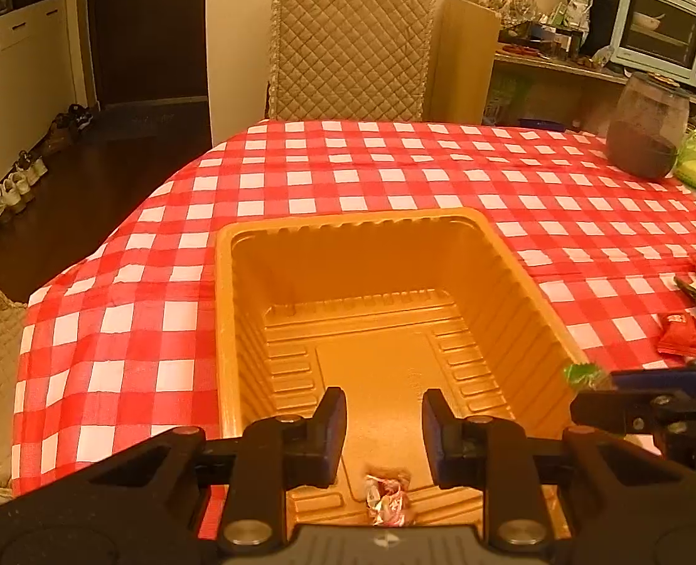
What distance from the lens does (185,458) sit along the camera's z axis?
8.5 centimetres

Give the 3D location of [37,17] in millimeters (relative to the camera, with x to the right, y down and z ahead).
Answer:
(-1778, -1471, 1874)

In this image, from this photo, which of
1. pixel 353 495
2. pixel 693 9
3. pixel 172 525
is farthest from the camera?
pixel 693 9

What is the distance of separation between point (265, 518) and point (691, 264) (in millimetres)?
577

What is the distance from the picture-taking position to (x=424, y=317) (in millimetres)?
372

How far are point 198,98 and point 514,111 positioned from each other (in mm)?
2157

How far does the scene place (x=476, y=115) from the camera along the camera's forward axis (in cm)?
114.4

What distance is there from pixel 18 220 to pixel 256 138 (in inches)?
71.24

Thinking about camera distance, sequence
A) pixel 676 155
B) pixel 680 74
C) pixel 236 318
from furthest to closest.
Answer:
pixel 680 74, pixel 676 155, pixel 236 318

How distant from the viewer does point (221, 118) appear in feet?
4.700

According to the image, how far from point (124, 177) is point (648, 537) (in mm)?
2378

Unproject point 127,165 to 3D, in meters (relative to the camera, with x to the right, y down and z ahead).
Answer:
(-1.127, -0.587, 2.144)

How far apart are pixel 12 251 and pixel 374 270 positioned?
1883 mm

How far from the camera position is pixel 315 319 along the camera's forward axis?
0.365 meters

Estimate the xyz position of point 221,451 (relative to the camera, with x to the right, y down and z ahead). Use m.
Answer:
(-0.028, 0.037, 0.094)

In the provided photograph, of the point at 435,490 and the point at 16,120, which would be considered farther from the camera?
the point at 16,120

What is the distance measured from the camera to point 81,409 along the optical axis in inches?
11.24

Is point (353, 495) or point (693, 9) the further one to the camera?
point (693, 9)

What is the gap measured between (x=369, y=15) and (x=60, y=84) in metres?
2.303

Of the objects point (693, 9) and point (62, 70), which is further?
point (62, 70)

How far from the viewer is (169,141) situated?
2.357 m

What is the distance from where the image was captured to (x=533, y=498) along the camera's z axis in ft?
0.216

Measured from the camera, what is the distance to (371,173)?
1.822 ft
